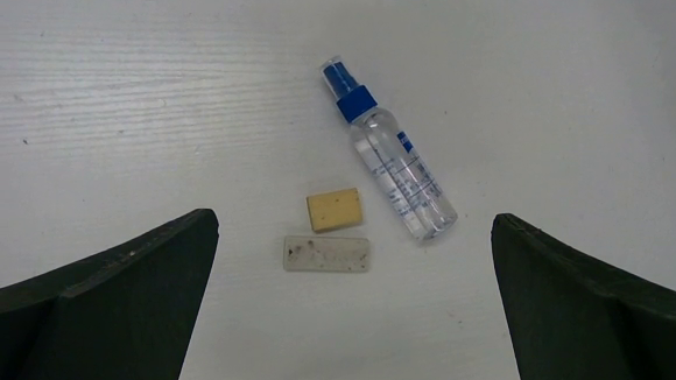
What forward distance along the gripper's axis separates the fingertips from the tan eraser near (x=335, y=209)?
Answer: 3.2 inches
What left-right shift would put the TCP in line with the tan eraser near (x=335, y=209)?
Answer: left 0.6 inches
